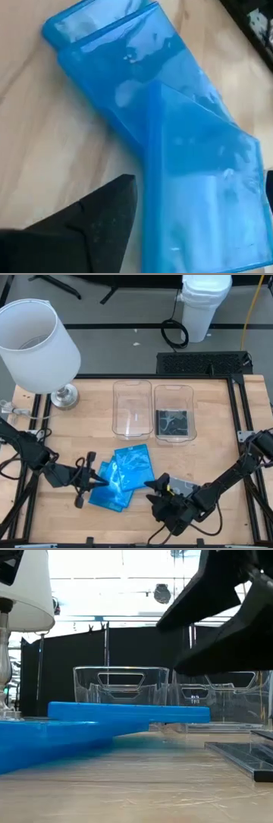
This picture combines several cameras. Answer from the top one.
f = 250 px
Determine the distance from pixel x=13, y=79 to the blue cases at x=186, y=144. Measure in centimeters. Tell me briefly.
Around 11.6 centimetres.

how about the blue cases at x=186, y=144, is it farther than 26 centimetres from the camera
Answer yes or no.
No.

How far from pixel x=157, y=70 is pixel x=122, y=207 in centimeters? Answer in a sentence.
It comes to 14.6 centimetres.

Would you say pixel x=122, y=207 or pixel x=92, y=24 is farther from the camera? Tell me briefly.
Pixel x=92, y=24, by depth.

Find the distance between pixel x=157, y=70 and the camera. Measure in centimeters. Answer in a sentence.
It's about 20.7 centimetres away.

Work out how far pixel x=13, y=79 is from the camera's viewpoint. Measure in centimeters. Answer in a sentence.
The depth is 15.2 centimetres.

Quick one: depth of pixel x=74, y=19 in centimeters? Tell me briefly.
17.9 centimetres, roughly.

